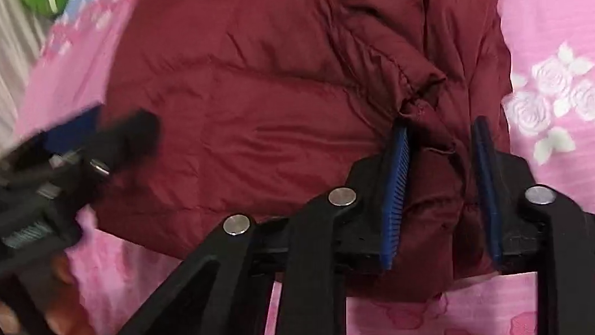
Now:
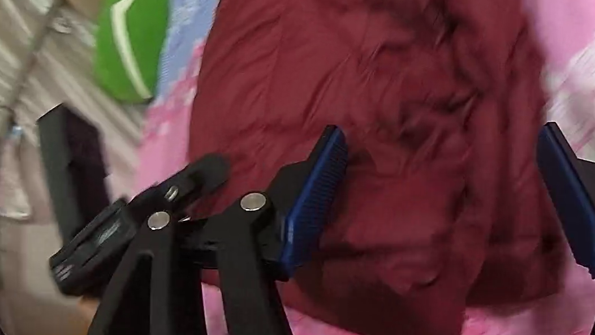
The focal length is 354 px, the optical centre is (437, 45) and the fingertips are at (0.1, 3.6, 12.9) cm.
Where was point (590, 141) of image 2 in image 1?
[544, 139]
